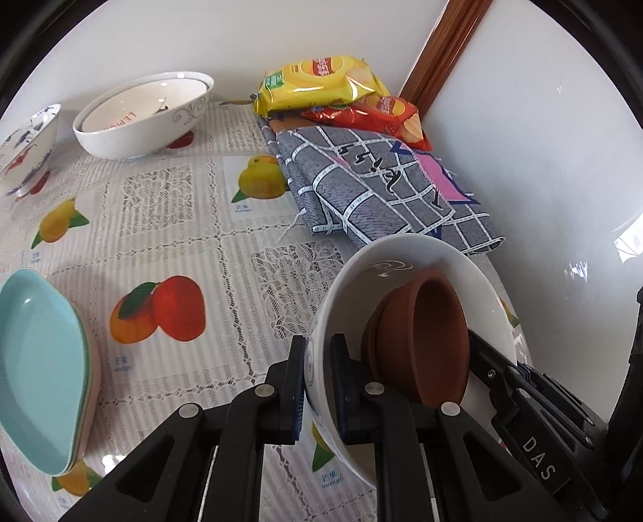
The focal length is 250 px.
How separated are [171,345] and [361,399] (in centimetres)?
14.2

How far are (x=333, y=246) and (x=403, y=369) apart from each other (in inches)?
6.23

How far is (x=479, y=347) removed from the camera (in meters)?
0.116

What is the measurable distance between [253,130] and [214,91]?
152mm

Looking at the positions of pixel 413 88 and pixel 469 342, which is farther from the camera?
pixel 413 88

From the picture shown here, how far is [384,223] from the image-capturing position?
0.175m

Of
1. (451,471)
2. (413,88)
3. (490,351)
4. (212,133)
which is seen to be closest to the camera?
(451,471)

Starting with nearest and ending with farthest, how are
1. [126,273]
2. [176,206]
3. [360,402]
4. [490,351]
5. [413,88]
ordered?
[360,402]
[490,351]
[126,273]
[176,206]
[413,88]

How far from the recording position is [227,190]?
0.227 metres

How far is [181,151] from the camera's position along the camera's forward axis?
0.783 ft

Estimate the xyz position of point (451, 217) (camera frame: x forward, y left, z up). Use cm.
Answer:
(27.2, -16.8, 7.8)

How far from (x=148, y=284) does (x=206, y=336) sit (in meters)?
0.066

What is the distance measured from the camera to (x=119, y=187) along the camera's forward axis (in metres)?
0.188

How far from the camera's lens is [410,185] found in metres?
0.271

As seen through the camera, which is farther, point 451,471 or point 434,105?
point 434,105

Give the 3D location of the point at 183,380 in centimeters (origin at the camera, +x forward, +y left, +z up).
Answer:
(14.3, 9.3, -6.9)

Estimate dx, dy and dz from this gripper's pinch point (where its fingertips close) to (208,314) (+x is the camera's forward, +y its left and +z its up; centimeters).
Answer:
(3.9, 8.0, 0.9)

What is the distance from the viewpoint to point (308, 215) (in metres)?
0.216

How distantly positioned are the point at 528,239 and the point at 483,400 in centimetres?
39.5

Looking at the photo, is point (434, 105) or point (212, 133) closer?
point (212, 133)

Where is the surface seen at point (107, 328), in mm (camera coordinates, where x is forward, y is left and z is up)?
(137, 162, -37)

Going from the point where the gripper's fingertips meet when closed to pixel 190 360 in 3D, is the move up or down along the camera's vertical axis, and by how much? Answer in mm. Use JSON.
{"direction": "down", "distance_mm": 22}

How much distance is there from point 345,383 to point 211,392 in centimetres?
11.4

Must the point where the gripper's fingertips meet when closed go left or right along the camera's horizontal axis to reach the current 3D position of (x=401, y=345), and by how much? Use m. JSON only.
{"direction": "right", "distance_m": 0.031}

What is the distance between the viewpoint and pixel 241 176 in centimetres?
23.6

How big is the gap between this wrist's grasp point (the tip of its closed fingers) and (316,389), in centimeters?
5.4

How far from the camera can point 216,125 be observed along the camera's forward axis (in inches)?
10.93
